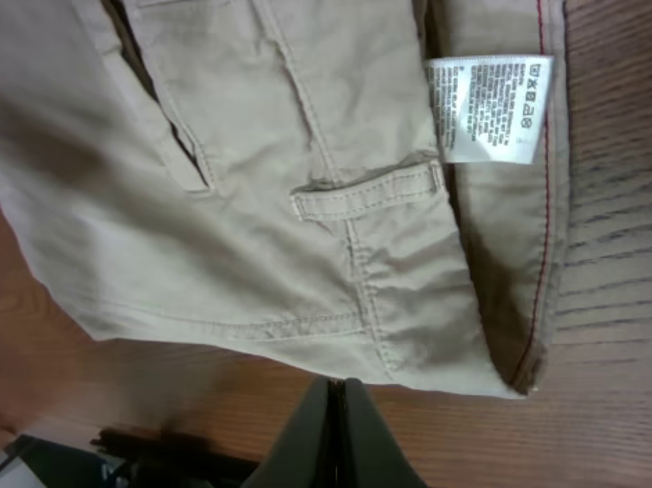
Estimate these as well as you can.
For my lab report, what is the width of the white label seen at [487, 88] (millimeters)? Looks like 34 mm.
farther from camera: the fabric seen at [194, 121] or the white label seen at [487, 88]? the fabric
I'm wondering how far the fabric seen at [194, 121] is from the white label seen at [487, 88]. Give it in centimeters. Somewhere around 10.5 cm.
